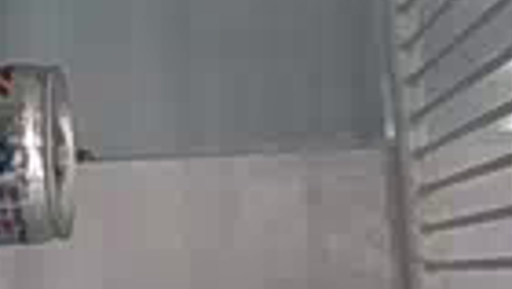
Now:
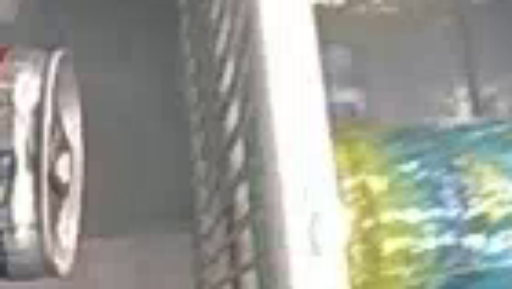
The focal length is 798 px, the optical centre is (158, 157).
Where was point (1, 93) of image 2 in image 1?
moved
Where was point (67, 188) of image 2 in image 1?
moved
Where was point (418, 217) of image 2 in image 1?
out of view
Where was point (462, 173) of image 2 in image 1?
out of view
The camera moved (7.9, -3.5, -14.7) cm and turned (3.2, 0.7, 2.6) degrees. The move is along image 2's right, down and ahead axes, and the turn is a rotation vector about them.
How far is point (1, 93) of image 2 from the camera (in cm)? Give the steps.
Match in image 1: it moved, so can't triangulate
Depth by eye: about 16.3 cm
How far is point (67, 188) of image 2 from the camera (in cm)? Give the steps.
Match in image 1: it moved, so can't triangulate
Depth by eye: about 17.6 cm
